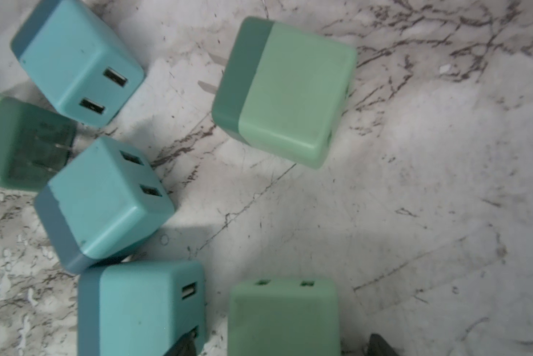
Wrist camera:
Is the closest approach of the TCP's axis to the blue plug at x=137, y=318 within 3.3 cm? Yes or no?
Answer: No
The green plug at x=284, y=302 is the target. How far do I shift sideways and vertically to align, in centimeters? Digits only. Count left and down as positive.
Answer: (-0.2, -2.4)
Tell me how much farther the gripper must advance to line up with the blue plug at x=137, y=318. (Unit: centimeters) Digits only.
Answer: 0.6
